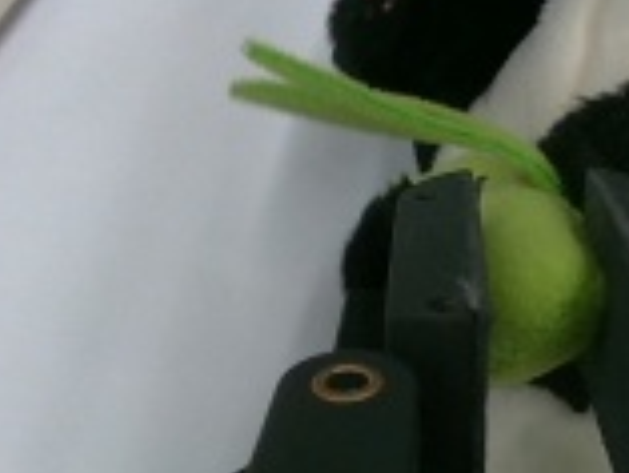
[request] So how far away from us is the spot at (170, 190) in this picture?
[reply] 10.3 in.
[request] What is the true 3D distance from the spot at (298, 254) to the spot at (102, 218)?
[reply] 2.3 in.
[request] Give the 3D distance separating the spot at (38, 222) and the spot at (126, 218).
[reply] 1.0 in.
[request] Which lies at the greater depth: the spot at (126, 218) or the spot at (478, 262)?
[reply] The spot at (126, 218).
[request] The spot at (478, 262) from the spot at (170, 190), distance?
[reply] 7.4 in.
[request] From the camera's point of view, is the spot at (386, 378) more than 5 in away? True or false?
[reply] False.
